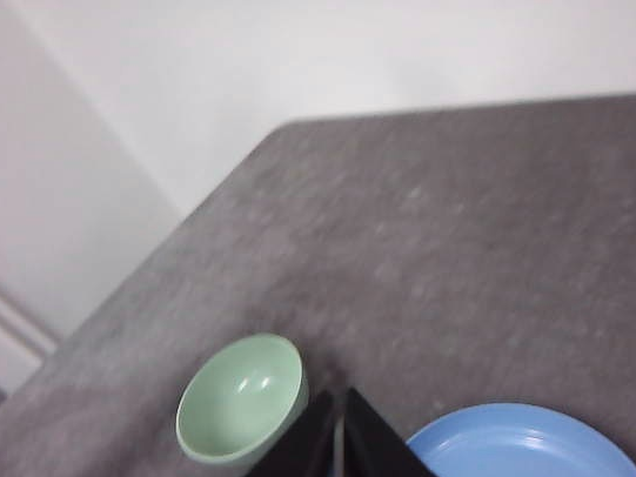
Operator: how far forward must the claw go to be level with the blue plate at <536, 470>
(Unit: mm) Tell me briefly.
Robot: Something like 214 mm.
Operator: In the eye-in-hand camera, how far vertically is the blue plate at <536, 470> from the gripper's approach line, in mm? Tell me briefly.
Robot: 203 mm down in the tool frame.
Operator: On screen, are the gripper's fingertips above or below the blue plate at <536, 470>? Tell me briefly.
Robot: The gripper's fingertips appear above the blue plate at <536, 470> in the picture.
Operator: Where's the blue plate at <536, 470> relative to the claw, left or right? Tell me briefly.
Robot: Looks like right.
